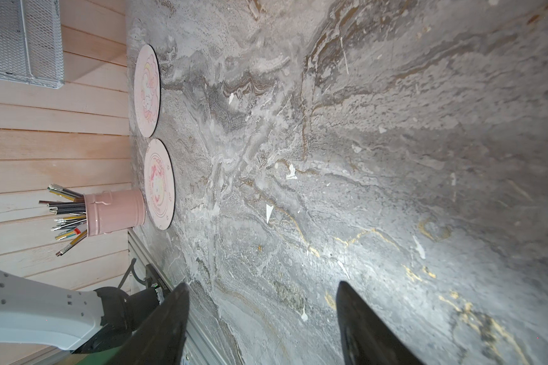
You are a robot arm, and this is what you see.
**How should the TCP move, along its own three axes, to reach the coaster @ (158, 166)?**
23.2 cm to the left, 9.6 cm down, 34.3 cm forward

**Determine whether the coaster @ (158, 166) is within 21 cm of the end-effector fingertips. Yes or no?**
No

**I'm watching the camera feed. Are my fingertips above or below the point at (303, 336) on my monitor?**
Above

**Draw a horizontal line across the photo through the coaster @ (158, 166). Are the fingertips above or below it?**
Below

